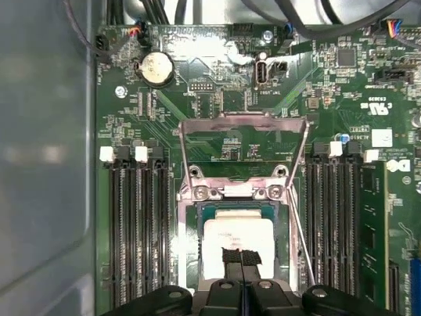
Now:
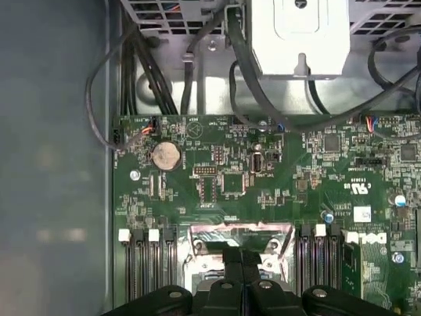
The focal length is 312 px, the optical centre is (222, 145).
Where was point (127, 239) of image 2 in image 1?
[111, 160]
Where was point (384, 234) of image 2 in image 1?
[407, 161]
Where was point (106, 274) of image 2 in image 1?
[87, 203]
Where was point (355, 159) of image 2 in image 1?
[373, 75]
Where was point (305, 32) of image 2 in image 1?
out of view
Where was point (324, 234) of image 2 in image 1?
[340, 153]
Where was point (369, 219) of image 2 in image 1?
[390, 143]
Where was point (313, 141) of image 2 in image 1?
[325, 54]
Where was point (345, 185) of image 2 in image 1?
[362, 105]
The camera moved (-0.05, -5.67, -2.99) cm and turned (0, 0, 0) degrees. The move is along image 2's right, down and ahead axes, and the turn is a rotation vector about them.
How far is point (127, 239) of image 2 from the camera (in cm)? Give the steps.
In image 1: (111, 160)
Lens distortion: small
With the camera's turn undone = (111, 160) rotated by (0, 0, 0) degrees = (111, 160)
Shift in y = 160 - 239 = -79 px
Pixels from centre = 160 - 145 = 15 px
Depth = (focal length × move down - pixels from centre × move ahead) / shift = (312 × (-5.67) - 15 × (-2.99)) / (-79) = (-1769.04 - (-44.85)) / (-79) = -1724.19 / (-79) = 21.8 cm
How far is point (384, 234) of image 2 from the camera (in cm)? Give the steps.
In image 1: (407, 161)
Lens distortion: small
With the camera's turn undone = (407, 161) rotated by (0, 0, 0) degrees = (407, 161)
Shift in y = 161 - 234 = -73 px
Pixels from centre = 161 - 145 = 16 px
Depth = (focal length × move down - pixels from centre × move ahead) / shift = (312 × (-5.67) - 16 × (-2.99)) / (-73) = (-1769.04 - (-47.84)) / (-73) = -1721.2 / (-73) = 23.6 cm
